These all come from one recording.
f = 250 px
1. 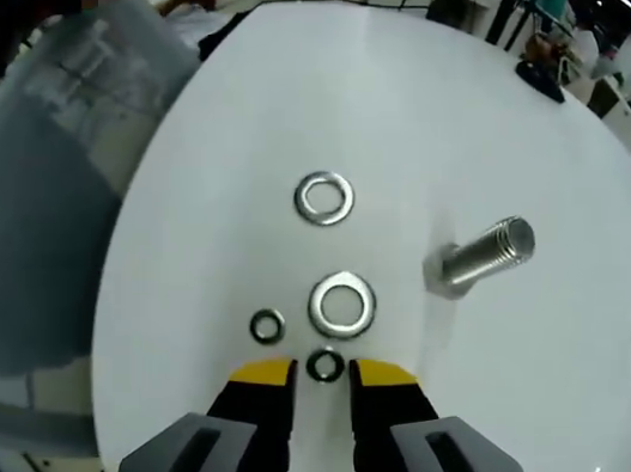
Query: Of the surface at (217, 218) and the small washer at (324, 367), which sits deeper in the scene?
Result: From the camera's viewpoint, the farther of the surface at (217, 218) and the small washer at (324, 367) is the surface at (217, 218).
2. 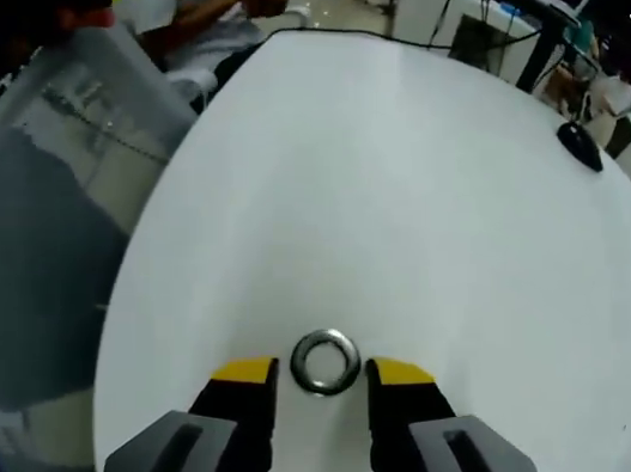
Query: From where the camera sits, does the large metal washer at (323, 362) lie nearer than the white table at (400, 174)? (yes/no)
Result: yes
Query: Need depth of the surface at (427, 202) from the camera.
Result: Judging by eye, the surface at (427, 202) is 15.5 centimeters from the camera.
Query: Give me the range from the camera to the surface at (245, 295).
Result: The depth of the surface at (245, 295) is 13.4 centimeters.
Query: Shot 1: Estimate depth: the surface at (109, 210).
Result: The surface at (109, 210) lies at roughly 15.5 centimeters from the camera.
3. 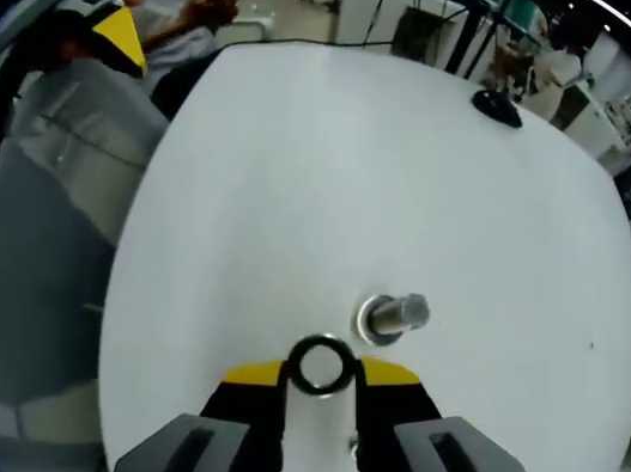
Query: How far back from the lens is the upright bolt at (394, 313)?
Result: Relative to the camera, the upright bolt at (394, 313) sits at a depth of 12.2 centimeters.
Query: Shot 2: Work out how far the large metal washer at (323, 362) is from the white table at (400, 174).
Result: The real-world distance between the large metal washer at (323, 362) and the white table at (400, 174) is approximately 12.8 centimeters.
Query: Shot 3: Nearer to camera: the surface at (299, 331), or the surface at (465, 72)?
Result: The nearer to the camera, of the surface at (299, 331) and the surface at (465, 72), is the surface at (299, 331).
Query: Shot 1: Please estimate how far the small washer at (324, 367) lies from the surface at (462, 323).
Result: Between the small washer at (324, 367) and the surface at (462, 323), the distance is 8.2 centimeters.
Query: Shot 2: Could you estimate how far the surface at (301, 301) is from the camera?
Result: The surface at (301, 301) is at a depth of 13.2 centimeters.
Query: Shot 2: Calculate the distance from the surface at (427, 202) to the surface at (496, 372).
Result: The straight-line distance between the surface at (427, 202) and the surface at (496, 372) is 11.9 centimeters.
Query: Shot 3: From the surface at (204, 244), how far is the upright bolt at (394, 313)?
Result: The distance of the surface at (204, 244) from the upright bolt at (394, 313) is about 15.0 centimeters.
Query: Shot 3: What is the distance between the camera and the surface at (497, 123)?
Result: The depth of the surface at (497, 123) is 29.7 centimeters.
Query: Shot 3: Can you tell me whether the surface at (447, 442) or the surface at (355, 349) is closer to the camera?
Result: Between the surface at (447, 442) and the surface at (355, 349), the lens is nearest to the surface at (447, 442).
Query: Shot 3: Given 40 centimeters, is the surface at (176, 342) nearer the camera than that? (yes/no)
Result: yes
